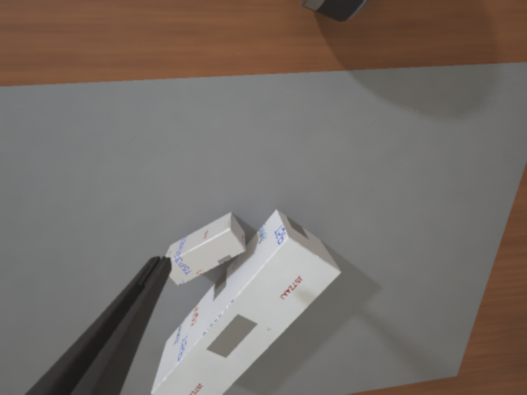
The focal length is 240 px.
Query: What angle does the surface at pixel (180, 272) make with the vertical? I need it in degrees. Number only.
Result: 90
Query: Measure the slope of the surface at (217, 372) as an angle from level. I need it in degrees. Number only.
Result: 0
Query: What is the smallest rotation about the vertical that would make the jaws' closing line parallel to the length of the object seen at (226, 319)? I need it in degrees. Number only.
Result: 53
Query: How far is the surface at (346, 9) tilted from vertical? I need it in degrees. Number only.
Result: 7
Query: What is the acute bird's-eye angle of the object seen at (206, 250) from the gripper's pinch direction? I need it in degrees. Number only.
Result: 30
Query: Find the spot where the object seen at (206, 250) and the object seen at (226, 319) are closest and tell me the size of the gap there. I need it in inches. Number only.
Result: 0.4
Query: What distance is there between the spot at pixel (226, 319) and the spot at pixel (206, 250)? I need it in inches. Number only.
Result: 2.2
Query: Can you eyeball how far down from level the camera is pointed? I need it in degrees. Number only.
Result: 69
